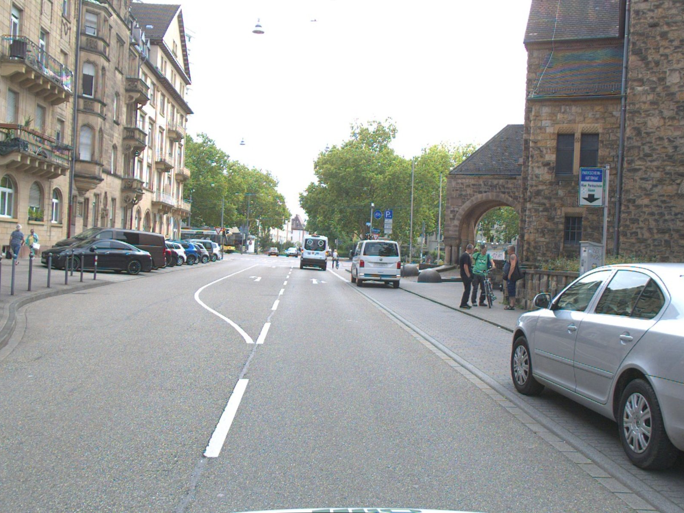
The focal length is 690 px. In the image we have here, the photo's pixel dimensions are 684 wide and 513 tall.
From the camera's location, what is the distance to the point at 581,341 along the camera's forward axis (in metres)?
6.16

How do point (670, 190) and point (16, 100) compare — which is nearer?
point (670, 190)

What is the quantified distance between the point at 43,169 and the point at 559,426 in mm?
32331

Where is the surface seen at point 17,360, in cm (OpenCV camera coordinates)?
(-410, 125, 866)

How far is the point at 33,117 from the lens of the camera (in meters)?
33.2

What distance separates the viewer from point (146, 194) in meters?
59.9

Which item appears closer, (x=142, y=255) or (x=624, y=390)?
(x=624, y=390)

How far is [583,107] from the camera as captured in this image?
24.4 metres

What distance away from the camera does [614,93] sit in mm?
23912

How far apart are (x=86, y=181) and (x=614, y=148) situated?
30166mm

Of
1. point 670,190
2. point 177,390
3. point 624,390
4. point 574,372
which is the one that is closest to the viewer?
point 624,390

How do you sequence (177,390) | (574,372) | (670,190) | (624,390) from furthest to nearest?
(670,190), (177,390), (574,372), (624,390)

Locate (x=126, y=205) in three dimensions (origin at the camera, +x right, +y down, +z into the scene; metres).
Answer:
(-16.21, -3.67, 51.71)

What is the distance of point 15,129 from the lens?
29375mm

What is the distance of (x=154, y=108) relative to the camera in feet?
201

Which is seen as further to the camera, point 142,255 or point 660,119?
point 142,255

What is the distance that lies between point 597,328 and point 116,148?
1904 inches

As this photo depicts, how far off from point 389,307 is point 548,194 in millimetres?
9570

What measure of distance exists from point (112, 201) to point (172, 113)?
23995 mm

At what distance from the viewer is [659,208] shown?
70.2 ft

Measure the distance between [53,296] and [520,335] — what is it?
564 inches

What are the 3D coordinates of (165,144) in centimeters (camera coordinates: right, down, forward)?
(-1732, -1044, 6741)

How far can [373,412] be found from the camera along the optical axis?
258 inches
